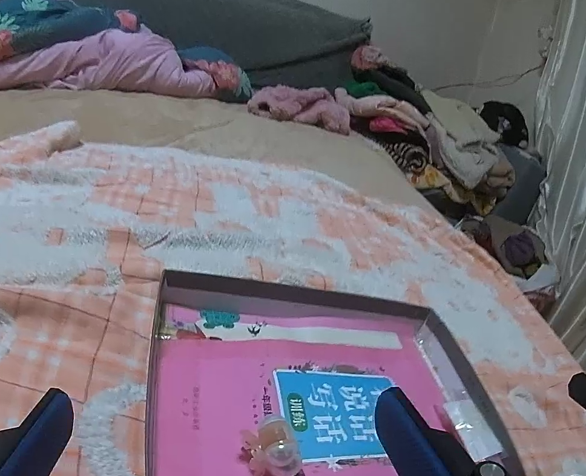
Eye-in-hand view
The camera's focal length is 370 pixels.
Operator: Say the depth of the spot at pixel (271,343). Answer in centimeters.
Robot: 32.1 cm
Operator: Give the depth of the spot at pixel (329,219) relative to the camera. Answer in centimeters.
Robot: 64.5 cm
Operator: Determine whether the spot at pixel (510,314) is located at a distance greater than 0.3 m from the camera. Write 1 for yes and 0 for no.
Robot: 1
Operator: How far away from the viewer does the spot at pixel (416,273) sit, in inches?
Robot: 22.6 in
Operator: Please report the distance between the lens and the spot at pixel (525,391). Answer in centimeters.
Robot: 39.4 cm
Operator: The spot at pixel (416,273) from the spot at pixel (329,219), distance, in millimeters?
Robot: 174 mm
